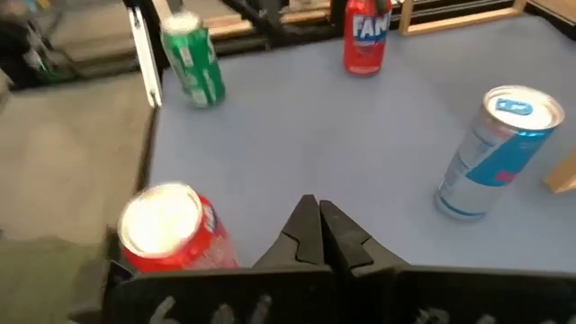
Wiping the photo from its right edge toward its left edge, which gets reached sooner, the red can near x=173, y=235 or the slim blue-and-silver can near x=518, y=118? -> The slim blue-and-silver can.
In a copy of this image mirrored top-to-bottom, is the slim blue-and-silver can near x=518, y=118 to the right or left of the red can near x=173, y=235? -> Right.
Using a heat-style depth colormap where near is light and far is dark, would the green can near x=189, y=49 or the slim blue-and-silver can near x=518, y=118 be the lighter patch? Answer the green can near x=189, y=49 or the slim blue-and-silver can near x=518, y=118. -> The slim blue-and-silver can.
